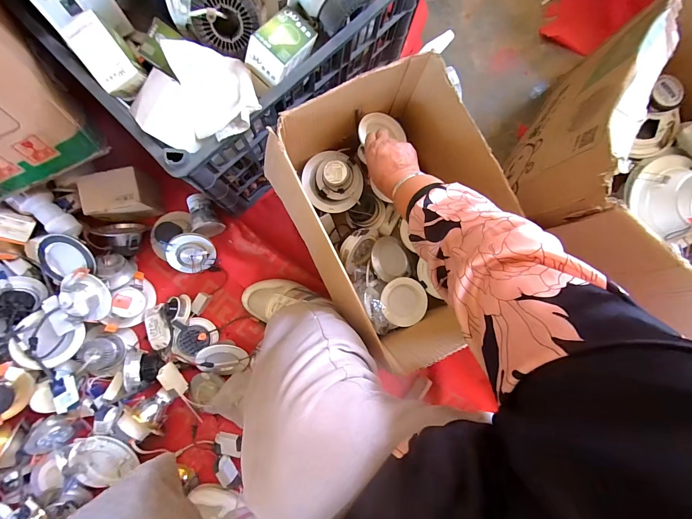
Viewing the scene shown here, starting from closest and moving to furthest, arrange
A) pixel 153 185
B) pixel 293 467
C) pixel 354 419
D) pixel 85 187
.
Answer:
pixel 293 467 < pixel 354 419 < pixel 85 187 < pixel 153 185

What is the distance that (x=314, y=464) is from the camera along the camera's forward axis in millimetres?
203

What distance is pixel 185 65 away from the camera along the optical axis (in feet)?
1.259

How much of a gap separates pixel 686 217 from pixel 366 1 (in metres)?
0.694

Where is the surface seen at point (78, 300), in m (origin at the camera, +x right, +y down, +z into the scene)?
(-0.467, 0.072, 0.545)

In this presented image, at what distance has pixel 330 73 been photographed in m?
0.497

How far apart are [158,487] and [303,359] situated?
23.6cm

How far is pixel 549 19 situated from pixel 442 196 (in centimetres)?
74.9

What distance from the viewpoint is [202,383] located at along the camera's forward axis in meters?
0.615

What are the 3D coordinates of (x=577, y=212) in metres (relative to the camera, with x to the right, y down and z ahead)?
(0.290, -0.059, 0.392)

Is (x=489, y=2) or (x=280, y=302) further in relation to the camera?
(x=489, y=2)

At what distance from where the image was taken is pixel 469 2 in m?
0.752

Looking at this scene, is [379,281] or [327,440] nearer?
[327,440]

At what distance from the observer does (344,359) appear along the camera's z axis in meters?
0.292

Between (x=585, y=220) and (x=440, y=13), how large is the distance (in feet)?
2.175

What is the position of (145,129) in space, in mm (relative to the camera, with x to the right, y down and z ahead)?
(-246, -160, 383)

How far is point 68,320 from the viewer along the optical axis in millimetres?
548

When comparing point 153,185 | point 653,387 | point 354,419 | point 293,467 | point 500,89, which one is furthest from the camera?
point 500,89

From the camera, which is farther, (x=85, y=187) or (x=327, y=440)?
(x=85, y=187)

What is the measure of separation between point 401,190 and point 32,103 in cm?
51.5

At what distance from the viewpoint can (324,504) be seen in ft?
0.649

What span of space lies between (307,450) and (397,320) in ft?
1.332

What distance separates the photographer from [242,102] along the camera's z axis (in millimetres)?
395
